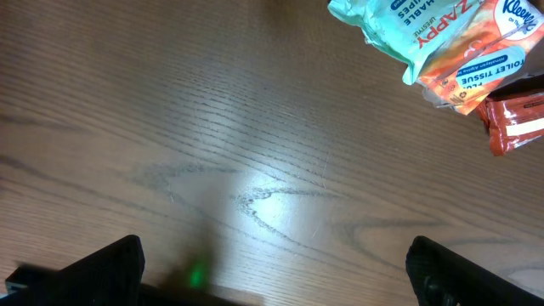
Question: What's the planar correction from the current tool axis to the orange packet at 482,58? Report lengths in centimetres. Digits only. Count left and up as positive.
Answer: [-14.1, 4.9]

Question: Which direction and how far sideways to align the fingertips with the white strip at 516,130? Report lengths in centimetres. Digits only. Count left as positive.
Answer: -18.7

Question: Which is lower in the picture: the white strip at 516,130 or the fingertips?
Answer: the fingertips

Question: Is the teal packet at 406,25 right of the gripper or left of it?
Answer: right

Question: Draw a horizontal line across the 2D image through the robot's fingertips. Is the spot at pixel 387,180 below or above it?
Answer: above

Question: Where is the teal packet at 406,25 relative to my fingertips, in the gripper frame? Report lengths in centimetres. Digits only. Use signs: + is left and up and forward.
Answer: [-8.3, 6.8, 11.9]

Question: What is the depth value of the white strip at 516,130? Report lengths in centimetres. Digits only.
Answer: 21.1

